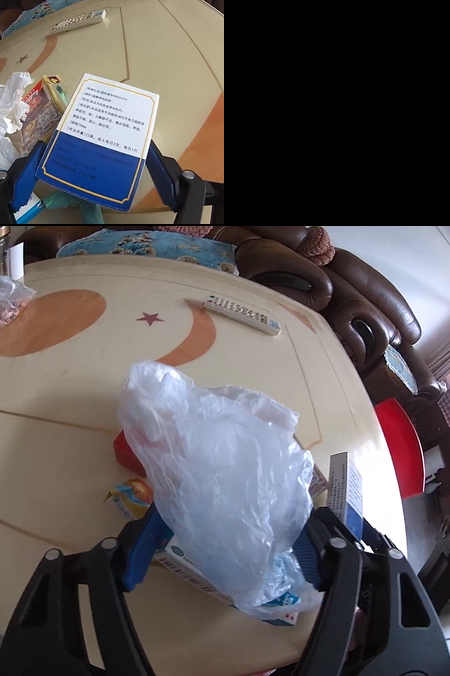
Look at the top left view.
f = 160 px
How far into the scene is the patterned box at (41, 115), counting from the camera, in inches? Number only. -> 5.8
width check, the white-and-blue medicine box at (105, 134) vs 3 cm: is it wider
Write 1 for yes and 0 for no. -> 1
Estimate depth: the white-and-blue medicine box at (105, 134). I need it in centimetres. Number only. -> 9.5
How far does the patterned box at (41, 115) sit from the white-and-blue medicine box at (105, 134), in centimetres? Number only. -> 7.7
